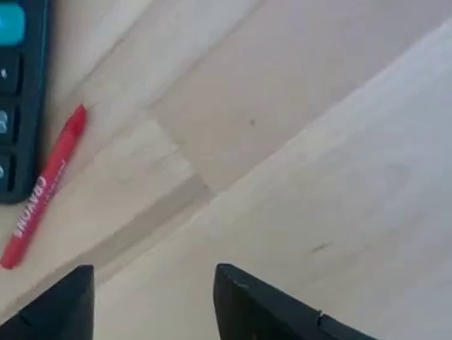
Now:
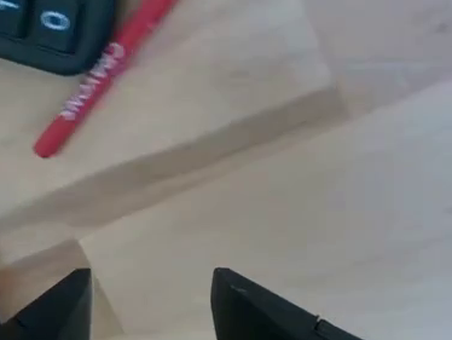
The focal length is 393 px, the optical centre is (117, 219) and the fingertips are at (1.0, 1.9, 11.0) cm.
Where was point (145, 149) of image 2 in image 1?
[78, 249]
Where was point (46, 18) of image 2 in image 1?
out of view
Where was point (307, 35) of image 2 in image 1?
[168, 144]
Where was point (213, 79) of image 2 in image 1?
[114, 187]
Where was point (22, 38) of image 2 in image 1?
out of view
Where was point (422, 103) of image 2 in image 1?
[259, 175]
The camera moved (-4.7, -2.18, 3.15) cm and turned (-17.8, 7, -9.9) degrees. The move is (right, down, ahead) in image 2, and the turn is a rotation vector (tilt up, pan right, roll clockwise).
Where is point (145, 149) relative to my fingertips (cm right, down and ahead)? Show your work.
Same point in image 1: (78, 249)
Lens distortion: small
With the camera's turn undone = (78, 249) rotated by (17.8, -7, 9.9) degrees = (33, 113)
Shift in x = 33 - 145 = -112 px
Pixels from centre = 33 - 117 = -84 px
Depth = (focal length * move right - pixels from centre * move ahead) / shift = (393 * (-4.7) - (-84) * 3.15) / (-112) = (-1847.1 - (-264.6)) / (-112) = -1582.5 / (-112) = 14.1 cm
Right of the camera = (x - centre x) * depth / focal length = (145 - 117) * 14.1 / 393 = 1.0 cm
Down from the camera = (y - centre y) * depth / focal length = (149 - 219) * 14.1 / 393 = -2.5 cm
Offset = (right, down, depth) - fingertips = (1.0, -2.5, 14.1) - (1.0, 1.9, 11.0) = (0.0, -4.4, 3.1) cm
Between the fingers? no
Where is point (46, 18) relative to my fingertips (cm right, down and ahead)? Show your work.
Same point in image 1: out of view, so can't triangulate
Depth: about 12.3 cm
Right of the camera = (x - centre x) * depth / focal length = (46 - 117) * 12.3 / 393 = -2.2 cm
Down from the camera = (y - centre y) * depth / focal length = (18 - 219) * 12.3 / 393 = -6.3 cm
Offset = (right, down, depth) - fingertips = (-2.2, -6.3, 12.3) - (1.0, 1.9, 11.0) = (-3.2, -8.2, 1.3) cm
Between the fingers? no
